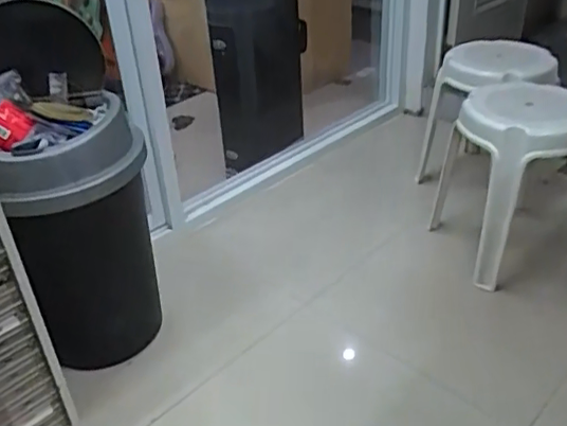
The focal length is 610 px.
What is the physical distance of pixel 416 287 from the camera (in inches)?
68.76

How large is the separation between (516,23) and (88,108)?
2.03 meters

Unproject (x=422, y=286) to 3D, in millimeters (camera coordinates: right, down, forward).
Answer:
(400, 211, 1744)

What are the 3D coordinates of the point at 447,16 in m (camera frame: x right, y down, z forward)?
(0.586, -0.699, 2.162)

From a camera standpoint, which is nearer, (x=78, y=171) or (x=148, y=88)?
(x=78, y=171)

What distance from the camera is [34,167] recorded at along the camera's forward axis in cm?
116.8

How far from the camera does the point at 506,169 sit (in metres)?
1.45

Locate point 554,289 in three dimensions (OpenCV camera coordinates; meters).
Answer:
(0.689, 0.195, 1.541)

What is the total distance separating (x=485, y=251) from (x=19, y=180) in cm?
111.5

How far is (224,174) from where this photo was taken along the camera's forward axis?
2456 millimetres

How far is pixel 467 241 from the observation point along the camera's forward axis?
159.1 centimetres

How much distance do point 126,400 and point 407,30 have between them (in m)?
1.51

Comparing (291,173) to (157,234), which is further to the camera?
(291,173)

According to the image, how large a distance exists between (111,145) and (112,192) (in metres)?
0.10

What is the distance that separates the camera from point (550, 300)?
1.53 meters

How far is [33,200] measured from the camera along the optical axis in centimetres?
117.5

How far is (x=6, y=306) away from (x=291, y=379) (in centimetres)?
74.3

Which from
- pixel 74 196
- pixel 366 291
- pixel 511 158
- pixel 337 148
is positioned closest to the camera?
pixel 74 196

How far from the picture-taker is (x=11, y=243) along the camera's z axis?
3.490 ft

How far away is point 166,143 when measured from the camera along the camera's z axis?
1838 millimetres

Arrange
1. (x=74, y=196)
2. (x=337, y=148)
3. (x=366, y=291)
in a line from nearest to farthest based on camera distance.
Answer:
1. (x=74, y=196)
2. (x=366, y=291)
3. (x=337, y=148)

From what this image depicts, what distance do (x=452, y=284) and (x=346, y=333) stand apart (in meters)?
0.32

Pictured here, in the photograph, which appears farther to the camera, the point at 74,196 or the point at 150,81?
the point at 150,81
